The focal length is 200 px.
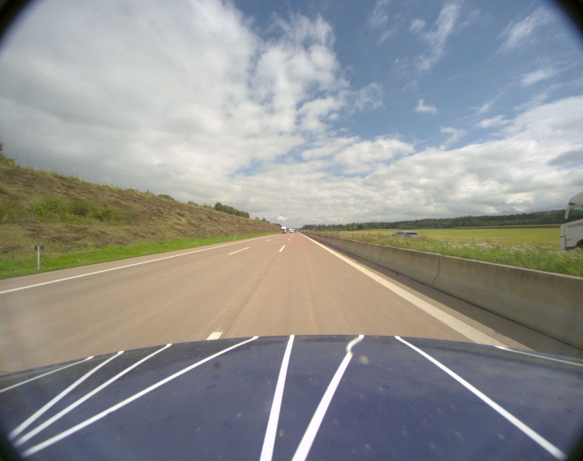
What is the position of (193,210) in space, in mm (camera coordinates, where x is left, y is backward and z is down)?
(24554, -50538, -5457)

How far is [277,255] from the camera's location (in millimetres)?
13848

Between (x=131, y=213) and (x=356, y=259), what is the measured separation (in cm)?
2589

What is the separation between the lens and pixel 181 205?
48.8 m

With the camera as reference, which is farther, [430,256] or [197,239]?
[197,239]

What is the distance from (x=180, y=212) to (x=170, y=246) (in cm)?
1926

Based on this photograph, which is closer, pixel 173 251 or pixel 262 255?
pixel 262 255

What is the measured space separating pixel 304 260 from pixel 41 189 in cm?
2681

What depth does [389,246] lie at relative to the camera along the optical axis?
853 centimetres

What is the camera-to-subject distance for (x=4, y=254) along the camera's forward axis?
456 inches

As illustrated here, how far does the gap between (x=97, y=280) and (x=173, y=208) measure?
39.3 meters

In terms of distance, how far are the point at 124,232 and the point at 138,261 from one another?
39.1 feet

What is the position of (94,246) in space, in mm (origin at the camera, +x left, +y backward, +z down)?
(16133, -16667, 1079)

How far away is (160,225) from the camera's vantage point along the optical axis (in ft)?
95.9

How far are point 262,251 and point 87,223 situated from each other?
55.3ft

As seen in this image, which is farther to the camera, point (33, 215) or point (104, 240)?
point (104, 240)

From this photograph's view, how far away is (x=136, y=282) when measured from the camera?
7.32 m

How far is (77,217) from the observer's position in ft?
60.5

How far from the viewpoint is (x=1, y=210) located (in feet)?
44.0

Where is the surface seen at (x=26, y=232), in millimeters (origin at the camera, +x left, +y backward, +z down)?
(18132, -13939, -38)

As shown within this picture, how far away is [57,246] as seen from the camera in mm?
14341

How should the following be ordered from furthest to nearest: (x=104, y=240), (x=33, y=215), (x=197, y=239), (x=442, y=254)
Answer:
(x=197, y=239)
(x=104, y=240)
(x=33, y=215)
(x=442, y=254)

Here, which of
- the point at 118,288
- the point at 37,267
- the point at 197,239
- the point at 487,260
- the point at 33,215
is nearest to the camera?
the point at 487,260
